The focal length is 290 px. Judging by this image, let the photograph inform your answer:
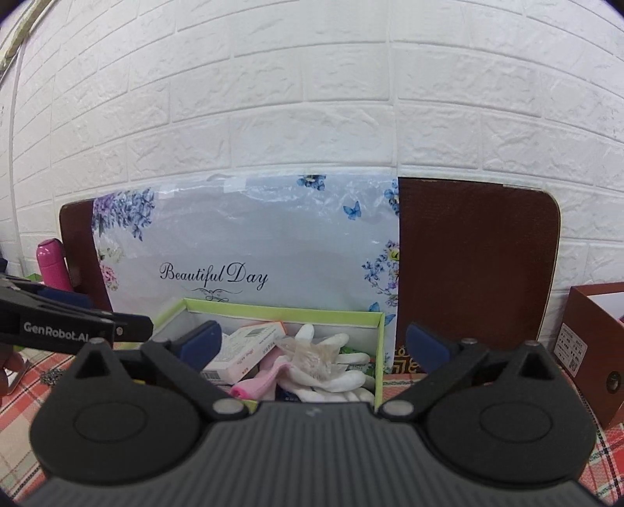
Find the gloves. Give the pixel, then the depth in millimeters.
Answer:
(343,380), 233 millimeters

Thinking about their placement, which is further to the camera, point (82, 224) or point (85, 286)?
point (85, 286)

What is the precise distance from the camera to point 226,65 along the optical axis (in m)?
0.310

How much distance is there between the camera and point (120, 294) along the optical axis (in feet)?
1.383

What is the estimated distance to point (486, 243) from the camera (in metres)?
0.285

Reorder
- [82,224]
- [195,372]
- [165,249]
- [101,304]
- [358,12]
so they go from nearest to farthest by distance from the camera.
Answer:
1. [195,372]
2. [358,12]
3. [165,249]
4. [82,224]
5. [101,304]

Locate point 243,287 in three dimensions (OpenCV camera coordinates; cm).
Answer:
(-8.8, 4.5, 36.2)

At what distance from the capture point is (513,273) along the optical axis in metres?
0.285

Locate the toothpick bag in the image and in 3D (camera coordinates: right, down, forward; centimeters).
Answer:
[312, 357], at (0.0, 9.6, 25.3)

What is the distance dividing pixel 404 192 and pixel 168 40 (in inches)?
16.02

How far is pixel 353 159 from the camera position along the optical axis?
0.316 m

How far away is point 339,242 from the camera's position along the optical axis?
1.048 feet

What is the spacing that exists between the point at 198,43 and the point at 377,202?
331mm

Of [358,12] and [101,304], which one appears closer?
[358,12]

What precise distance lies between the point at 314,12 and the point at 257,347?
1.325 feet

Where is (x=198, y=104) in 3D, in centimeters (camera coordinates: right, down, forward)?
(-15.3, -19.9, 33.3)

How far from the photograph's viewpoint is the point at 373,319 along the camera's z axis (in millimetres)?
328

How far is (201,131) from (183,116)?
1.61 inches

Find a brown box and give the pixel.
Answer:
(592, 343)

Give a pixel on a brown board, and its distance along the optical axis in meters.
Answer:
(475,266), 0.294 meters

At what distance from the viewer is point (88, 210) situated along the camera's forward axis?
0.404 metres
